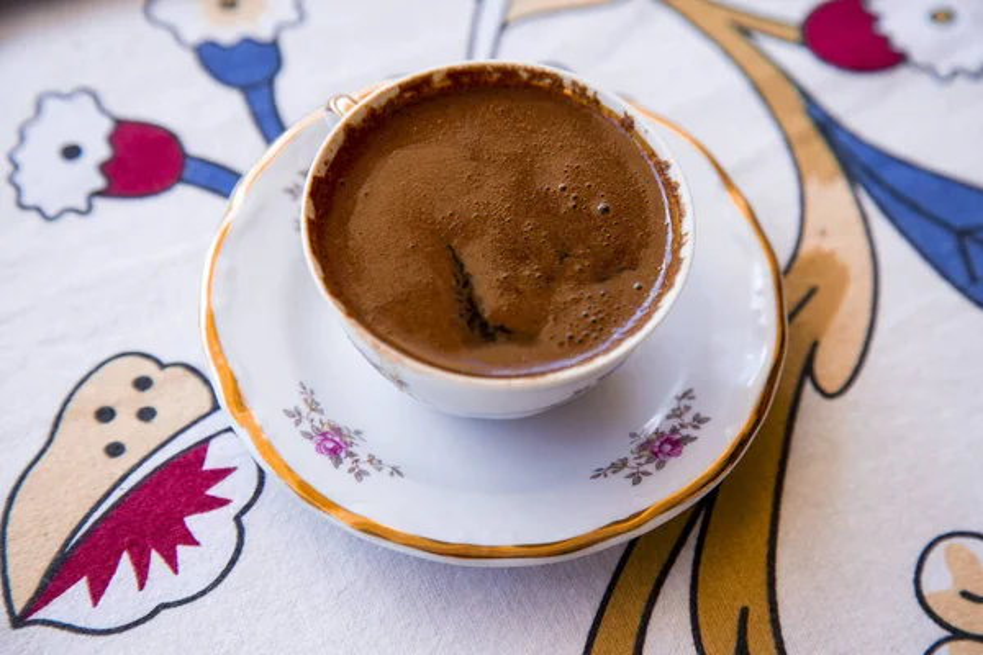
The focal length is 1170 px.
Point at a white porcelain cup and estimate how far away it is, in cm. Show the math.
Position in the image: (497, 387)
Edges: (434, 69), (539, 410)
Size in the image = √((539 - 434)² + (410 - 69)²) = 357 px
Physical size ≈ 6.4 cm
Depth = focal length × physical size / size in the image = 1170 × 6.4 / 357 = 21.0 cm
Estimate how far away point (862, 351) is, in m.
0.26
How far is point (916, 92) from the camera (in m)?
0.29
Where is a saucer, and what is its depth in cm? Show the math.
Position in the image: (492, 460)
Edges: (212, 367), (767, 406)
Size in the image = √((767 - 212)² + (406 - 367)²) = 556 px
Physical size ≈ 10.8 cm
Depth = focal length × physical size / size in the image = 1170 × 10.8 / 556 = 22.7 cm
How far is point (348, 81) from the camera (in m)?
0.28
